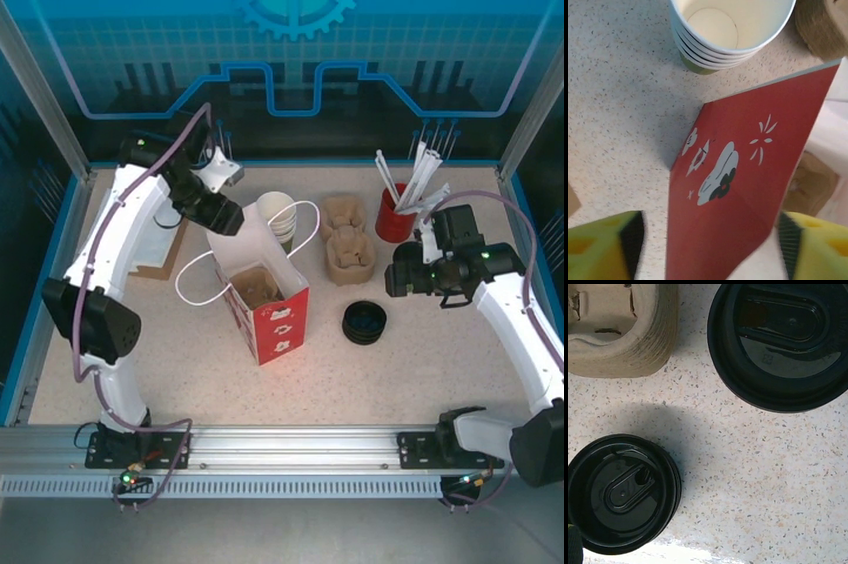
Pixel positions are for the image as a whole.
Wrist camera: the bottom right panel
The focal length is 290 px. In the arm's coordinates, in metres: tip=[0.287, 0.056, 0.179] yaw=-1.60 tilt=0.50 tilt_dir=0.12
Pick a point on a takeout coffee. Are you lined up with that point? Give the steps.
Takeout coffee: pixel (791, 328)
Where the gripper would land: (732, 476)
Gap right in the picture ≈ 0.034 m
Gap up in the picture ≈ 0.088 m
Picture right, in the arm's axes = (cos(yaw), sin(yaw)) = (cos(-1.60), sin(-1.60)) = (-0.029, -1.000)
Picture up, in the arm's axes = (-sin(yaw), cos(yaw)) = (1.000, -0.029)
Move = gap right · picture right + gap up · picture up = 0.034 · (-0.029, -1.000) + 0.088 · (1.000, -0.029) = (0.087, -0.037) m
Target = tip + move = (0.287, 0.056) + (0.087, -0.037) = (0.374, 0.019) m
Length of the move = √(0.087² + (-0.037)²) = 0.095 m
Lined up (within 0.02 m)? 0.095 ≥ 0.02, so no
